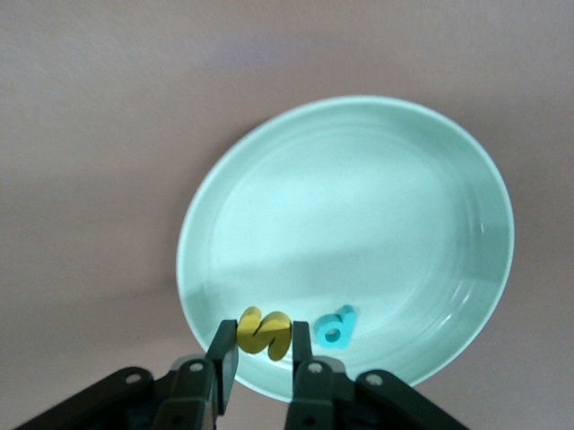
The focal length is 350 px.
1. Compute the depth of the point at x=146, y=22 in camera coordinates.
17.5 cm.
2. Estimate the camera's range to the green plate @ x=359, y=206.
21.3 cm.
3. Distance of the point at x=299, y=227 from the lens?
21.3 cm.
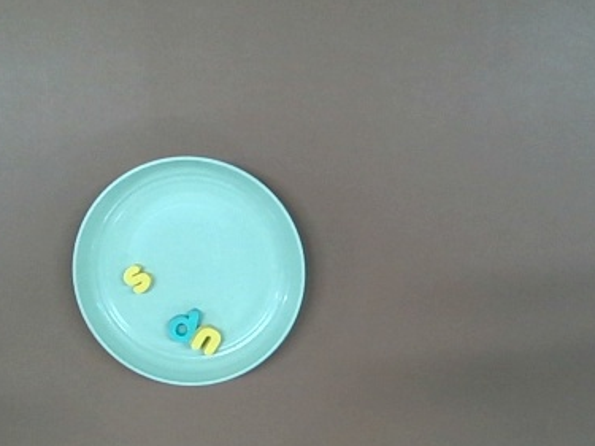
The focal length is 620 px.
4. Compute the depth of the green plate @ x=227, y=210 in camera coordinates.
53.3 cm.
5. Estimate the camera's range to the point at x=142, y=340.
53.8 cm.
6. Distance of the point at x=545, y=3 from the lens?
53.1 cm.
